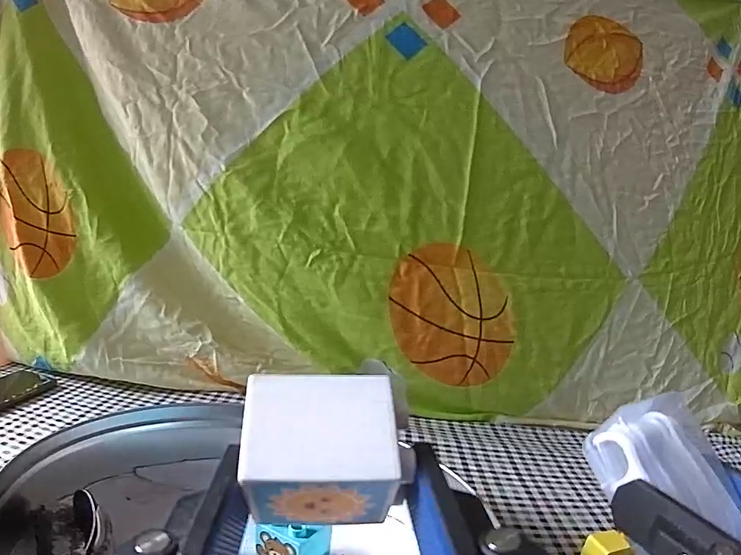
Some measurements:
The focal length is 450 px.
Reading the image line by line, starting at the top like a page of text, which of the white cube at (x=318, y=458) or the blue bear brick at (x=289, y=551) comes later?
the blue bear brick
Suppose scene points in front of the lens get negative z values. Which object's z is the maximum of the two, the white cube at (x=318, y=458) or the blue bear brick at (x=289, y=551)?
the white cube
If the blue bear brick at (x=289, y=551) and the white cube at (x=318, y=458) were lined up directly in front of the lens without changing how far each is from it, which would be at least partly hidden, the white cube at (x=318, y=458) or the blue bear brick at (x=289, y=551)?
the blue bear brick
If a gradient fades the image to black at its top edge, which of the white cube at (x=318, y=458) or the blue bear brick at (x=289, y=551) would be dimmed more?
the white cube
